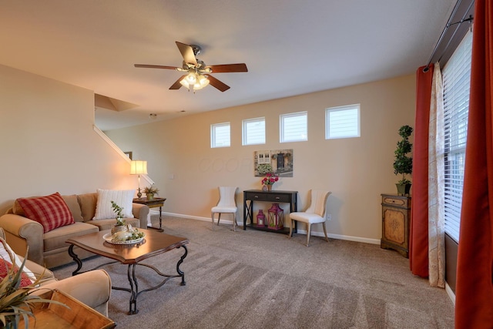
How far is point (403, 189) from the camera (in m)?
3.321
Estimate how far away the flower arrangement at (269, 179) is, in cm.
475.4
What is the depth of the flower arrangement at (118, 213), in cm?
264.6
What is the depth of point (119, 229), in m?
2.617
